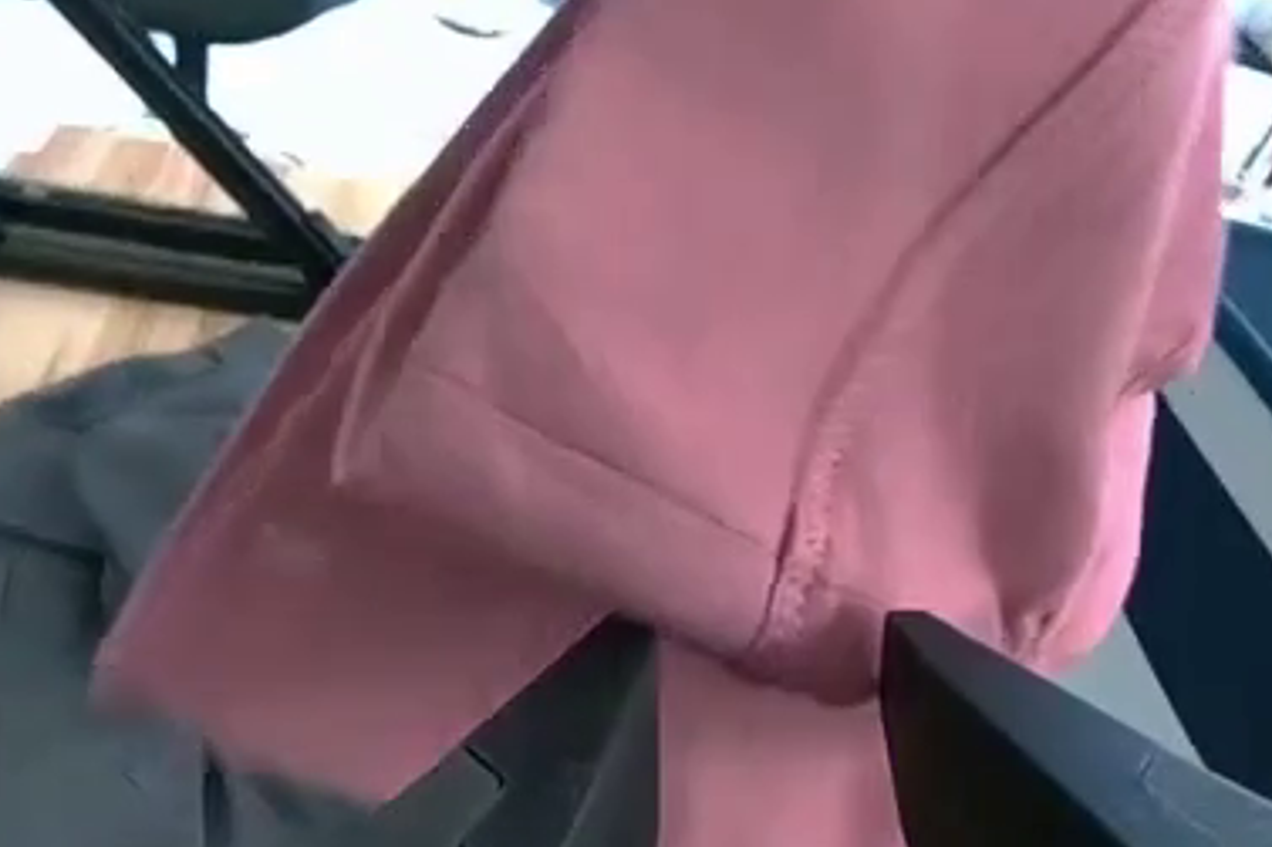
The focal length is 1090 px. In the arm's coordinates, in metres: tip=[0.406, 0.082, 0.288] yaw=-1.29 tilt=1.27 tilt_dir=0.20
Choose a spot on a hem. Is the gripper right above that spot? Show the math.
Hem: pixel (750, 605)
Spot straight below the gripper: (779, 650)
Offset right in the picture ≈ -0.005 m
Offset up in the picture ≈ -0.001 m
Picture right, in the arm's axes = (cos(yaw), sin(yaw)) = (cos(-1.29), sin(-1.29)) = (0.277, -0.961)
Picture up, in the arm's axes = (-sin(yaw), cos(yaw)) = (0.961, 0.277)
Move = offset right × picture right + offset up × picture up = -0.005 × (0.277, -0.961) + (-0.001) × (0.961, 0.277) = (-0.002, 0.005) m
New position = tip + move = (0.406, 0.082) + (-0.002, 0.005) = (0.404, 0.087) m
Length of the move = √((-0.002)² + 0.005²) = 0.005 m
Lined up (within 0.02 m)? 0.005 < 0.02, so yes
